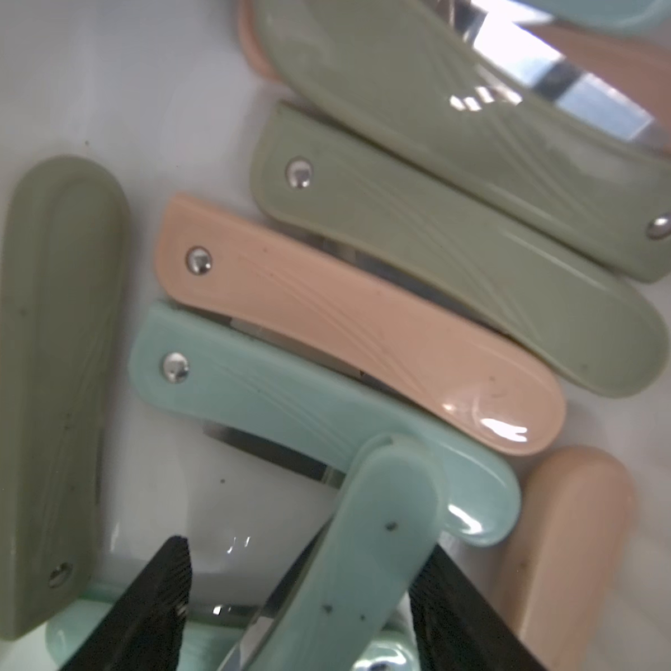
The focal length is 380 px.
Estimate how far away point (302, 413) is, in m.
0.082
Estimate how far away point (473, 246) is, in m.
0.074
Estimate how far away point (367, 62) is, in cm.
6.8
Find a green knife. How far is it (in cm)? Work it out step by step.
Location: (58, 378)
Edges: (35, 628), (74, 156)
Span in the image = sqrt((74 - 35)^2 + (628 - 156)^2) = 474 px
Real span: about 9.8 cm
Depth = focal length * real span / span in the image = 380 * 9.8 / 474 = 7.9 cm
